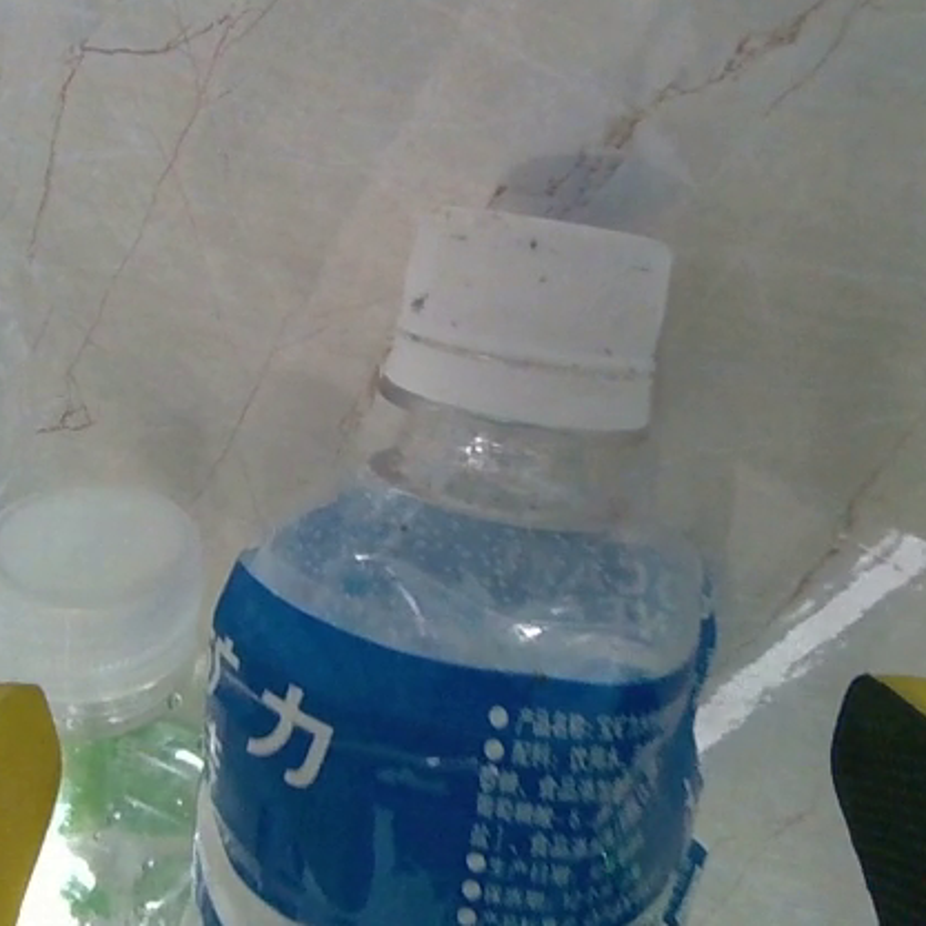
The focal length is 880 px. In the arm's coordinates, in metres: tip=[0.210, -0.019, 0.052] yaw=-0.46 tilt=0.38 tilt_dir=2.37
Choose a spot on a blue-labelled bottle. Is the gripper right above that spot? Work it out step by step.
Blue-labelled bottle: at (465, 738)
Spot straight below the gripper: (445, 724)
Gap right in the picture ≈ 0.006 m
Gap up in the picture ≈ 0.008 m
Picture right, in the arm's axes = (cos(yaw), sin(yaw)) = (cos(-0.46), sin(-0.46)) = (0.896, -0.444)
Picture up, in the arm's axes = (-sin(yaw), cos(yaw)) = (0.444, 0.896)
Move = gap right * picture right + gap up * picture up = 0.006 * (0.896, -0.444) + 0.008 * (0.444, 0.896) = (0.009, 0.005) m
New position = tip + move = (0.210, -0.019) + (0.009, 0.005) = (0.219, -0.014) m
Length of the move = sqrt(0.009^2 + 0.005^2) = 0.010 m
Lined up (within 0.02 m)? 0.010 < 0.02, so yes
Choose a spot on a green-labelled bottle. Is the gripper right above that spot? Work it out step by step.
Green-labelled bottle: at (89, 580)
Spot straight below the gripper: (445, 724)
Gap right in the picture ≈ -0.056 m
Gap up in the picture ≈ 0.000 m
Picture right, in the arm's axes = (cos(yaw), sin(yaw)) = (cos(-0.46), sin(-0.46)) = (0.896, -0.444)
Picture up, in the arm's axes = (-sin(yaw), cos(yaw)) = (0.444, 0.896)
Move = gap right * picture right + gap up * picture up = -0.056 * (0.896, -0.444) + 0.000 * (0.444, 0.896) = (-0.050, 0.025) m
New position = tip + move = (0.210, -0.019) + (-0.050, 0.025) = (0.160, 0.006) m
Length of the move = sqrt((-0.050)^2 + 0.025^2) = 0.056 m
Lined up (within 0.02 m)? 0.056 >= 0.02, so no
